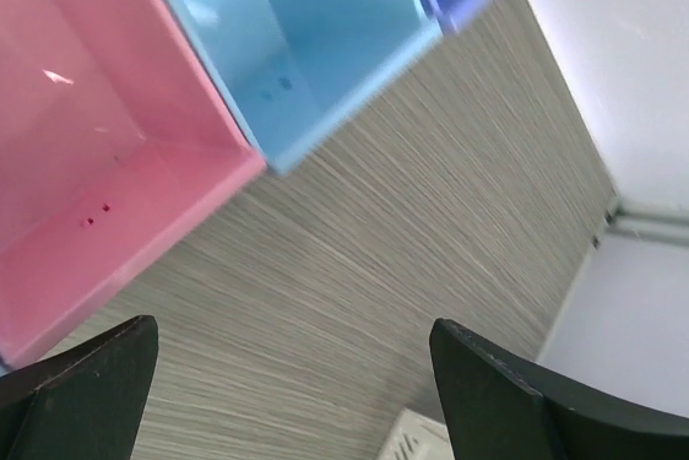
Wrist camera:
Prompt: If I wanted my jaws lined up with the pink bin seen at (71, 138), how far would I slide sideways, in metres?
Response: From here, 0.074 m left.

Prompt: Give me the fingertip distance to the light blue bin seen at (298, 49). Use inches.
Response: Close to 4.6 in.

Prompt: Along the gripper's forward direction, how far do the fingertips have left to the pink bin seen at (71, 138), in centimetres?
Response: 5.5 cm along the approach axis.

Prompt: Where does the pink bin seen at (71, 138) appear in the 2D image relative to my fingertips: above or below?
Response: The pink bin seen at (71, 138) appears above the fingertips in the 2D image.

